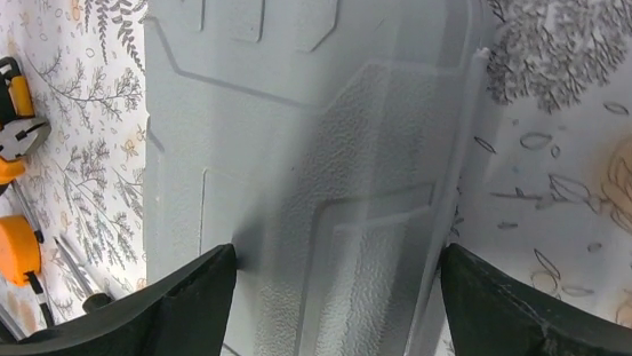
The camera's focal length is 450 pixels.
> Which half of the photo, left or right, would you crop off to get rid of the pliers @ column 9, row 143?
left
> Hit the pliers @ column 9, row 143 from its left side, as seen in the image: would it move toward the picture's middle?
yes
